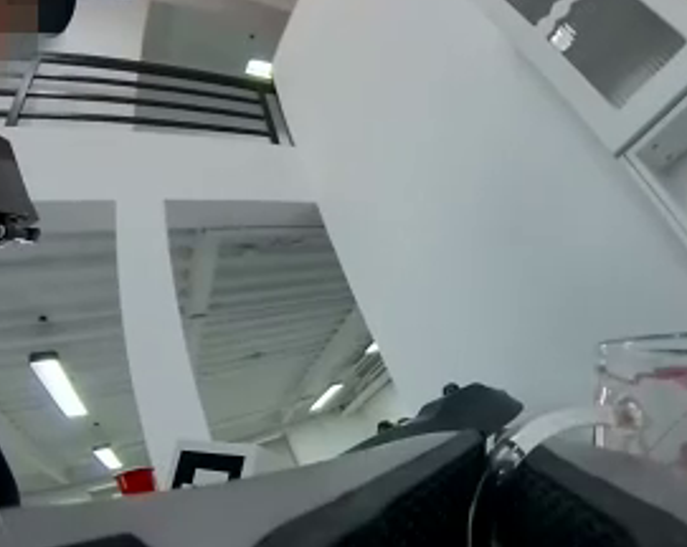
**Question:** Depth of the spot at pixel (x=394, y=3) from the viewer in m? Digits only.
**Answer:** 1.49

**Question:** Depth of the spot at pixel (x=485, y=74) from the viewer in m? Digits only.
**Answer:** 1.10

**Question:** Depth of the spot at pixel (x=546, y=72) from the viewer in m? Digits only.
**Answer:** 0.65

